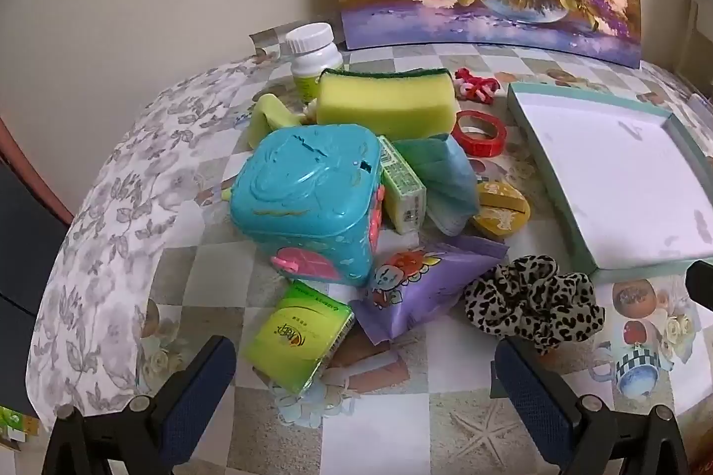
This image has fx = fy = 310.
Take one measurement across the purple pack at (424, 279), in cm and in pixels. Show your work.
Real span: about 9.9 cm
Edges: (355, 315), (498, 242)
Span in the image = sqrt((498 - 355)^2 + (315 - 242)^2) = 161 px
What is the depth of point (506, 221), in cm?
20.4
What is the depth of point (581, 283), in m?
0.149
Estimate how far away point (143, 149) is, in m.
0.397
